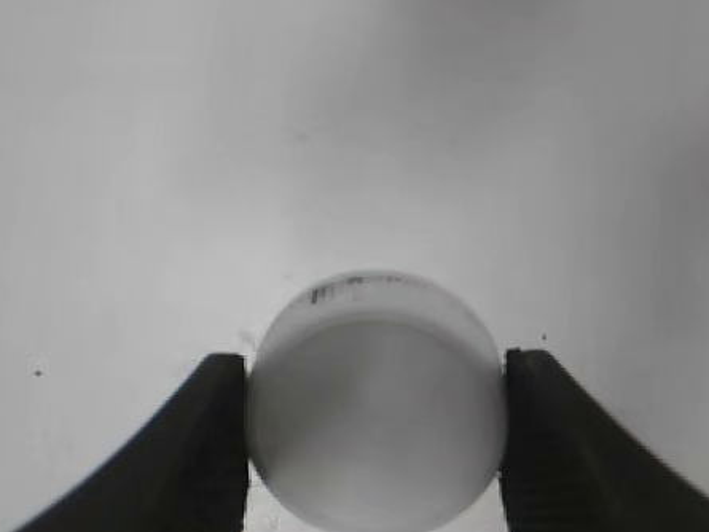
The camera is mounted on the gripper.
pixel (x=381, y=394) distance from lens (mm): 117
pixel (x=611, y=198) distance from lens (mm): 214
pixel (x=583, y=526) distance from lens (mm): 80
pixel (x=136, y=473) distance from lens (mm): 86
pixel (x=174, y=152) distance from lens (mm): 221
